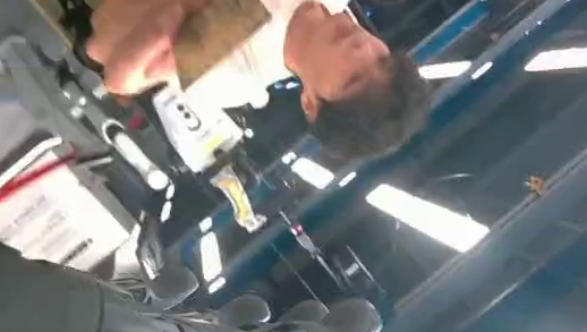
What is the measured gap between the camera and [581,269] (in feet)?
7.436

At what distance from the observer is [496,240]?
7.901 feet

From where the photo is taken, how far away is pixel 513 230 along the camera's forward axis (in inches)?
94.81

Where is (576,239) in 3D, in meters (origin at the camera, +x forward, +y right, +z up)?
(2.237, 1.251, -0.330)

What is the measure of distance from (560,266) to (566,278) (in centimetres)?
7.0

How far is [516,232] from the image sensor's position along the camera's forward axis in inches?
95.05

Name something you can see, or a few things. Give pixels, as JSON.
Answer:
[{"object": "brown card", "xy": [221, 24]}]

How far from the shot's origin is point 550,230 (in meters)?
2.402

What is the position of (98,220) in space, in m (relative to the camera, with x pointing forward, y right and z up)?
(5.972, -2.457, -0.683)

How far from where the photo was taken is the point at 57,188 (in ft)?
18.843

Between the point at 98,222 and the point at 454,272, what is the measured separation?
4821 millimetres

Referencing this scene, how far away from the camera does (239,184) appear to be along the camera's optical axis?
7.031 feet

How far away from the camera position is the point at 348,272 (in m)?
2.298
